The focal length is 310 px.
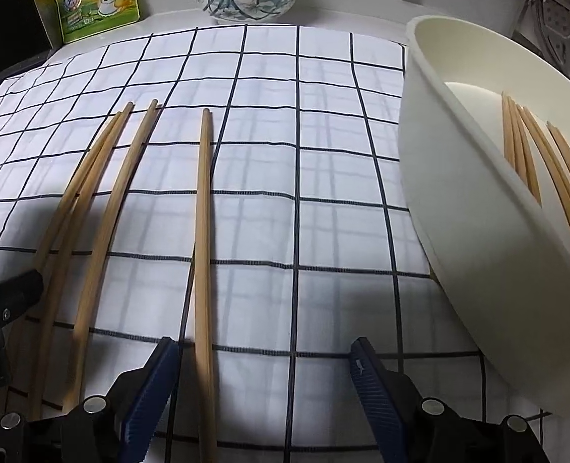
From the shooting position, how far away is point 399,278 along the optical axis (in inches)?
5.56

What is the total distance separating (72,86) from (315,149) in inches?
9.51

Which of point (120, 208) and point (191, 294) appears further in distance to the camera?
point (120, 208)

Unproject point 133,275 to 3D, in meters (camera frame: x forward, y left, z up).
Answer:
(0.133, 0.071, -0.019)

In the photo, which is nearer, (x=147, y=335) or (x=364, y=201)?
(x=147, y=335)

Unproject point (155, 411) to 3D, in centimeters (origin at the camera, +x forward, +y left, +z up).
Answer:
(7.9, 4.1, -5.6)

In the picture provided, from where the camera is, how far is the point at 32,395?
0.093 meters

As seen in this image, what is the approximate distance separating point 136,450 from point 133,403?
0.54 inches

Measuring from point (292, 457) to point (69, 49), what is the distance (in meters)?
0.508

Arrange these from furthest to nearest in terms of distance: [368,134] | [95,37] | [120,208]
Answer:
[95,37]
[368,134]
[120,208]

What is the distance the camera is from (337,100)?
0.214 m

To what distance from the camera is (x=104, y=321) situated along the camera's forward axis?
0.119m

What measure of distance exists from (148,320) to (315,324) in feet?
0.239

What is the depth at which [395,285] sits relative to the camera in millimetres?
139

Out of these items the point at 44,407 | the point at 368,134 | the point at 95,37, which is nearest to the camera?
the point at 44,407

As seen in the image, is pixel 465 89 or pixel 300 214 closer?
pixel 300 214

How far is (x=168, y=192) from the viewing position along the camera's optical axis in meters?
0.159

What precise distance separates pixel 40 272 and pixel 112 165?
0.258 feet

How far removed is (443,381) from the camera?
0.116 meters

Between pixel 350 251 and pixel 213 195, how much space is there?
0.075 metres

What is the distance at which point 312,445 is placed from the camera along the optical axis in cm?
10.0

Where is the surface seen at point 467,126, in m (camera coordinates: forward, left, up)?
(0.081, -0.056, 0.034)

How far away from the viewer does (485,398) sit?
0.111 meters
